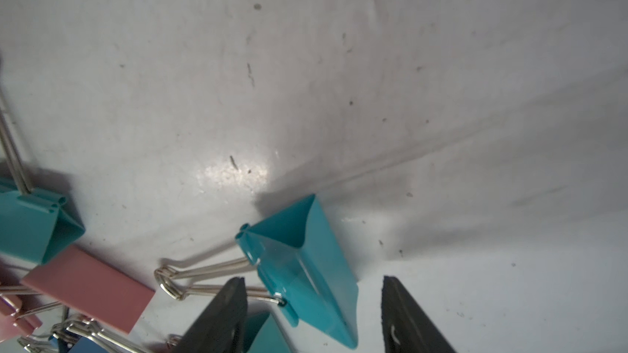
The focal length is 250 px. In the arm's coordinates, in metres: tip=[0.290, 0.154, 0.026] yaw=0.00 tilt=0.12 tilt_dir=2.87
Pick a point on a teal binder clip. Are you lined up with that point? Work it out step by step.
Teal binder clip: at (20, 224)
Where the gripper would land: (318, 268)
Gap right in the picture ≈ -0.118 m
Gap up in the picture ≈ 0.019 m
Picture right, in the arm's axes = (cos(yaw), sin(yaw)) = (cos(0.00), sin(0.00)) = (1.000, 0.000)
Picture up, in the arm's axes = (-sin(yaw), cos(yaw)) = (0.000, 1.000)
Move = gap right × picture right + gap up × picture up = -0.118 × (1.000, 0.000) + 0.019 × (0.000, 1.000) = (-0.118, 0.019) m
Goal = tip + move = (0.290, 0.154) + (-0.118, 0.019) = (0.172, 0.173) m
Distance to move = √((-0.118)² + 0.019²) = 0.120 m
Lined up (within 0.02 m)? 0.120 ≥ 0.02, so no
